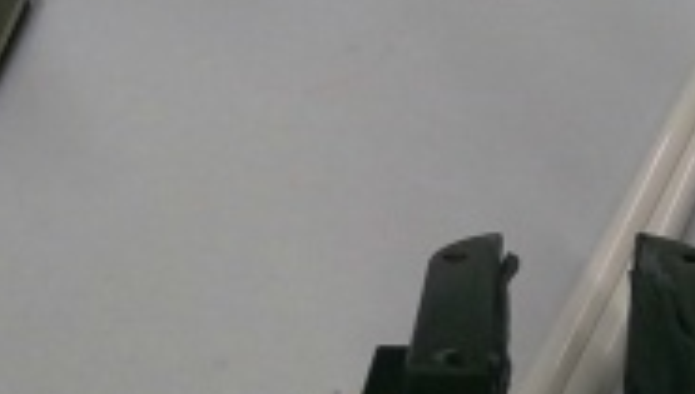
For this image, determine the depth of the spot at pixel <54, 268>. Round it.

about 0.17 metres

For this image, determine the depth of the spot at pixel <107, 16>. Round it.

about 0.20 metres

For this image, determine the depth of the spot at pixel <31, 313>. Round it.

about 0.17 metres

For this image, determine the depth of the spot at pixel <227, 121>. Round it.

about 0.17 metres

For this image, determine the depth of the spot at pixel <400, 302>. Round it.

about 0.14 metres

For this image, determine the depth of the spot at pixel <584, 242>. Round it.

about 0.14 metres

